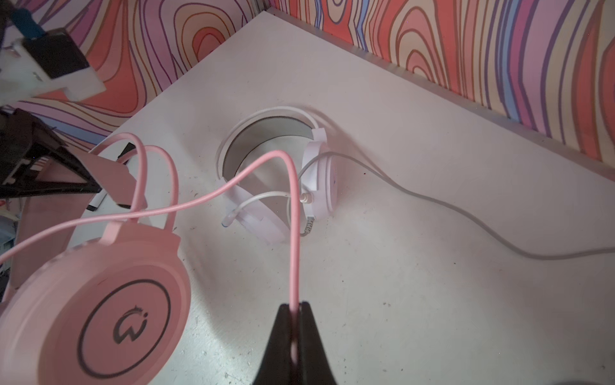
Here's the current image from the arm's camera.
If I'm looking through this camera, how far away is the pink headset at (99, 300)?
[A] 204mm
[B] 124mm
B
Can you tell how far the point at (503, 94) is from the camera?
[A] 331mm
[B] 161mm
A
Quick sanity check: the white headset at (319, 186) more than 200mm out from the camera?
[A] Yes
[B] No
A
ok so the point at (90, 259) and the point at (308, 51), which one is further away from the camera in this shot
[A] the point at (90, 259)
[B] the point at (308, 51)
B
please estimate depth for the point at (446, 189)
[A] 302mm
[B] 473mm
A
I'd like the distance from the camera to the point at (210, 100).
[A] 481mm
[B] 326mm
A
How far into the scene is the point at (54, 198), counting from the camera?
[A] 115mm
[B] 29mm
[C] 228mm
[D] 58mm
C
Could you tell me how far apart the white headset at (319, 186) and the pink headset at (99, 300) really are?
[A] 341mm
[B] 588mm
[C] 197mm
C
